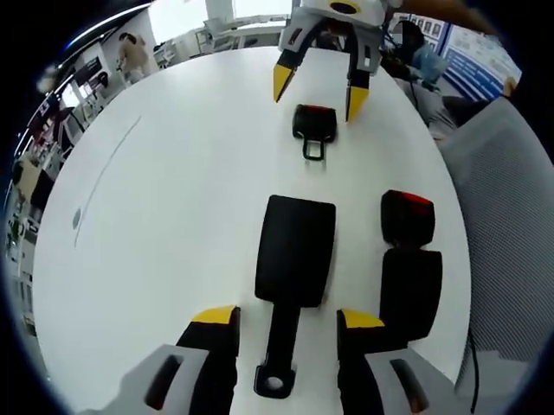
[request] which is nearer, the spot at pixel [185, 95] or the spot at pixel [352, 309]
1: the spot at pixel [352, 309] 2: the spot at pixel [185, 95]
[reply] 1
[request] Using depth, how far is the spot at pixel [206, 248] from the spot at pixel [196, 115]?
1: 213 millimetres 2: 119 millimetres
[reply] 1
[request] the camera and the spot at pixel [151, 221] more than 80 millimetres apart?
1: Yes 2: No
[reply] 1
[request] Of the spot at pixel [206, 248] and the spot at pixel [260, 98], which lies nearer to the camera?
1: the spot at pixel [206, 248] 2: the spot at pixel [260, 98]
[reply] 1
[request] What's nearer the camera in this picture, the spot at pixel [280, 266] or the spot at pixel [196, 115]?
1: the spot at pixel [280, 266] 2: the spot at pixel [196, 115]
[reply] 1
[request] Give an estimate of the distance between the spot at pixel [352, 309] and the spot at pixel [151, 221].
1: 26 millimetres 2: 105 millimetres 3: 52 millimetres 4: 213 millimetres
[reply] 4
